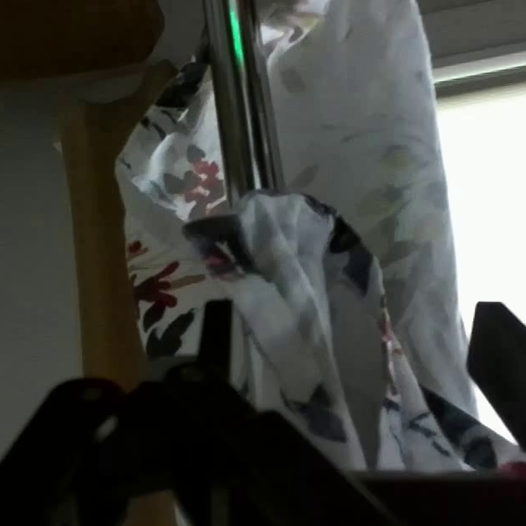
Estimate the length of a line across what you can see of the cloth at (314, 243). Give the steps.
True size ~ 14.7 cm
Edges: (133, 286), (447, 212)
Size in pixels = sqrt((447 - 133)**2 + (286 - 212)**2) = 323 px
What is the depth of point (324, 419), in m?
0.164
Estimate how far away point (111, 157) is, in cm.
125.6
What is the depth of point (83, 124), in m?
1.262
